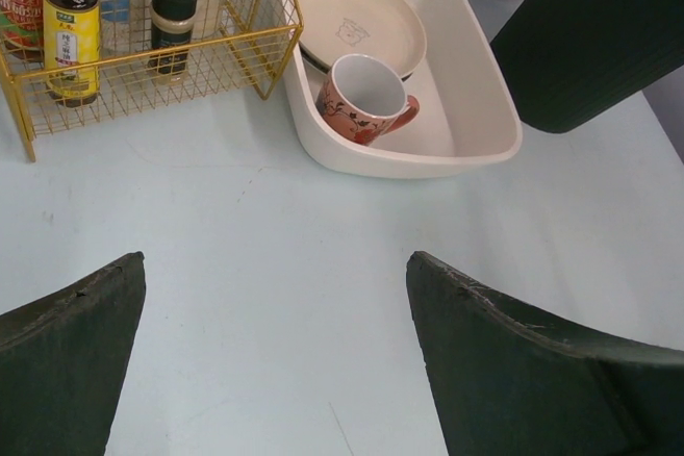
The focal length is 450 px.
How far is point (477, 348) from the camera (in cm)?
9.7
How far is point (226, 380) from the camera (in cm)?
37.3
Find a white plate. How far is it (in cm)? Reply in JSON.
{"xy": [360, 21], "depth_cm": 61.5}
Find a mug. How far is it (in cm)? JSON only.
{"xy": [363, 120], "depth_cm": 41.8}
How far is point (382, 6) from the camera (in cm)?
64.0
